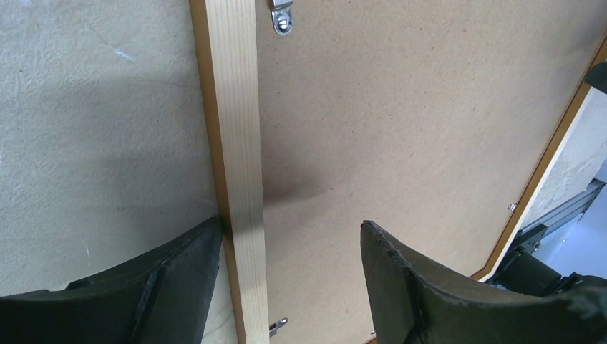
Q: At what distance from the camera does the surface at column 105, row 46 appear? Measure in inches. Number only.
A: 3.7
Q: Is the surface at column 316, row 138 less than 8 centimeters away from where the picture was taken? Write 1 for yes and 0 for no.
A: 0
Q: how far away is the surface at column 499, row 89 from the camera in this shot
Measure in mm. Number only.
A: 214
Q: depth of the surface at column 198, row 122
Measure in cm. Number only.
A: 12.0
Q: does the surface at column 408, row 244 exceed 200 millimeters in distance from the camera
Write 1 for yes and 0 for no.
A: 1
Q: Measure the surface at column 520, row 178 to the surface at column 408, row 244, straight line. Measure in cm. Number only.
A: 16.2
